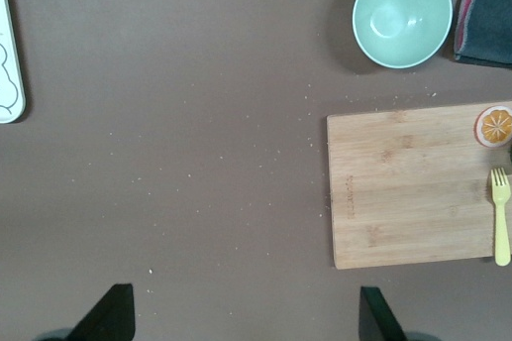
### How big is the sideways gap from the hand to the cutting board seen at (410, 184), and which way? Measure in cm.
20.9 centimetres right

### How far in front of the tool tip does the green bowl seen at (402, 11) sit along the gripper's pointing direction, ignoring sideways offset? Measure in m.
0.349 metres

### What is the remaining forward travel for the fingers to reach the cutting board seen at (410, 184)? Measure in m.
0.385 metres

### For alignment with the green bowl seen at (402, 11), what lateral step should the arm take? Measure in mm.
176 millimetres right

